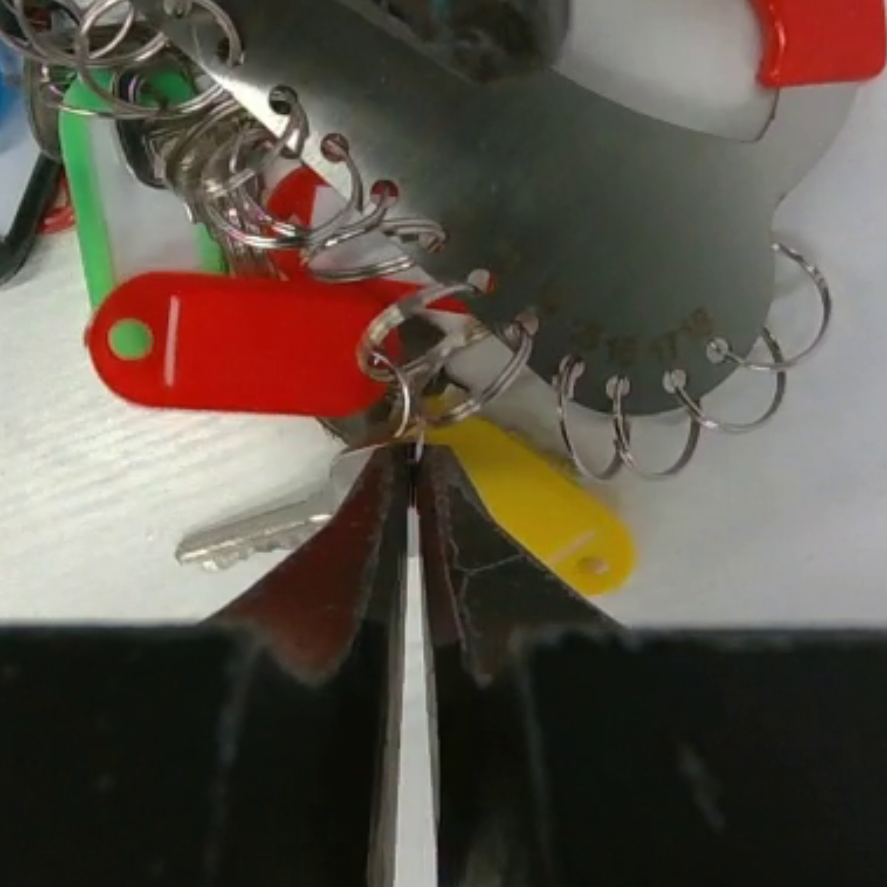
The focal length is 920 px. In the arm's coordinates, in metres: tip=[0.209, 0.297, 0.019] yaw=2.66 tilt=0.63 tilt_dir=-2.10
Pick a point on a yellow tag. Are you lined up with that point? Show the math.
Yellow tag: at (553, 518)
Where the gripper would land if it went straight down: (413, 439)
Error right in the image ≈ 0.023 m
Error up in the image ≈ -0.012 m
Image right, in the arm's axes = (cos(yaw), sin(yaw)) = (cos(2.66), sin(2.66)) = (-0.886, 0.463)
Image up, in the arm's axes = (-sin(yaw), cos(yaw)) = (-0.463, -0.886)
Move = error right * image right + error up * image up = 0.023 * (-0.886, 0.463) + (-0.012) * (-0.463, -0.886) = (-0.015, 0.021) m
Goal = tip + move = (0.209, 0.297) + (-0.015, 0.021) = (0.194, 0.318) m
Length of the move = sqrt((-0.015)^2 + 0.021^2) = 0.026 m
Lined up (within 0.02 m)? 0.026 >= 0.02, so no
